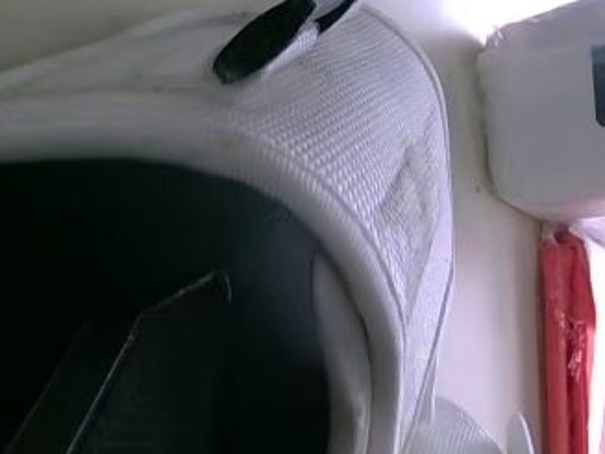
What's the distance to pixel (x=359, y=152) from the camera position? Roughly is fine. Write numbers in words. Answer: ninety-seven millimetres
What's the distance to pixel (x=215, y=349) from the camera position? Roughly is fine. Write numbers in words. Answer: ninety-nine millimetres
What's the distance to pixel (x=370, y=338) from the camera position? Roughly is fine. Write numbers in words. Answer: ninety-one millimetres
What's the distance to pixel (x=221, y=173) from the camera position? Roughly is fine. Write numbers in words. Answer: eighty-two millimetres
